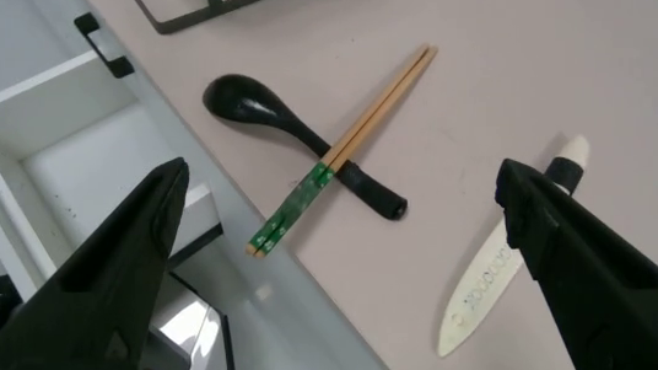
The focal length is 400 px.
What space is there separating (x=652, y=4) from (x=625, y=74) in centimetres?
13.3

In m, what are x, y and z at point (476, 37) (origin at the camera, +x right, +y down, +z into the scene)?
(0.138, -0.139, 0.375)

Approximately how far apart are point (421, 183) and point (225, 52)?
18.8 centimetres

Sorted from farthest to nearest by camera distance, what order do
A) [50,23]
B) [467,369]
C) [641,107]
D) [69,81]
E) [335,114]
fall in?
[50,23] > [69,81] > [641,107] > [335,114] > [467,369]

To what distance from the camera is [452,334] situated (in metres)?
0.25

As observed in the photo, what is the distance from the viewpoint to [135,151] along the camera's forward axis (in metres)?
0.71

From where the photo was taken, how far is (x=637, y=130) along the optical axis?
1.171ft

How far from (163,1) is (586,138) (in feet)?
1.23

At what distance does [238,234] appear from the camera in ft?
1.67

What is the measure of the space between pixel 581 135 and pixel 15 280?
60.2 centimetres

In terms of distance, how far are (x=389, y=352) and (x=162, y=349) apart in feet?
2.05

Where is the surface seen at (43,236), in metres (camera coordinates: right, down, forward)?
(-0.396, 0.072, 0.535)

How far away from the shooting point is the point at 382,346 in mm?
243

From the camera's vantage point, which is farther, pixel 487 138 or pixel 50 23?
pixel 50 23

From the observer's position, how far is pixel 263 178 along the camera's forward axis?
27.7cm

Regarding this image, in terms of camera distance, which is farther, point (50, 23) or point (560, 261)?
point (50, 23)

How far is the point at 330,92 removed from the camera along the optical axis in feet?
1.05

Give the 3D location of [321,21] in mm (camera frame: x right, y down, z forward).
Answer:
(-8, -145, 352)

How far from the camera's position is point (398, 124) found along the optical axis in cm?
31.6

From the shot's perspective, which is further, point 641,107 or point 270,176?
point 641,107

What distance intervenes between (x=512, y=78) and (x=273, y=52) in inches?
8.42

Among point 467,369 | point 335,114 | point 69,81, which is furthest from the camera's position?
point 69,81

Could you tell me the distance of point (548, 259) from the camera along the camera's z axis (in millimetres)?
98
